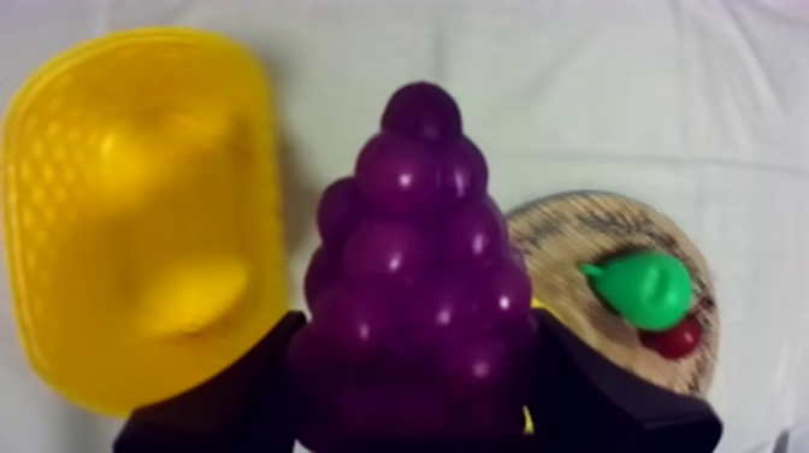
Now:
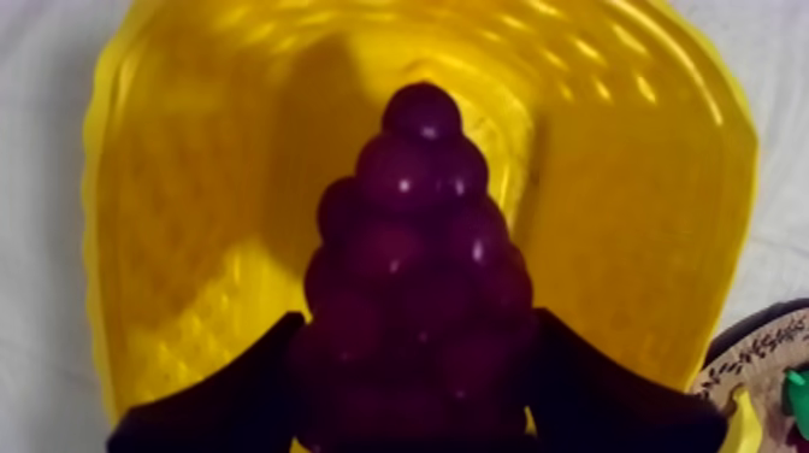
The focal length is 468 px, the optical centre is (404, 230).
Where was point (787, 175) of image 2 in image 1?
[479, 97]
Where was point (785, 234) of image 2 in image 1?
[500, 143]
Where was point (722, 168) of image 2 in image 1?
[259, 89]
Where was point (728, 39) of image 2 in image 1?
[381, 21]
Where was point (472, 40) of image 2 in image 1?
[191, 88]
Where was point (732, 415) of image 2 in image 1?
hidden
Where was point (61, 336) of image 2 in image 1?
[13, 337]
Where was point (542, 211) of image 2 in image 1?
[254, 175]
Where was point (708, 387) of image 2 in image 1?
hidden
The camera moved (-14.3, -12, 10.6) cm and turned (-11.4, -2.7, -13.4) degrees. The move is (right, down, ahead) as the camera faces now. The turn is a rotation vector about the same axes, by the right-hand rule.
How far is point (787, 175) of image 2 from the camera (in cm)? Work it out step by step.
In image 1: (479, 97)
Lens distortion: too large to triangulate
Depth: about 22.6 cm
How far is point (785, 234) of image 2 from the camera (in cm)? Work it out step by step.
In image 1: (500, 143)
Lens distortion: too large to triangulate
Depth: about 23.7 cm
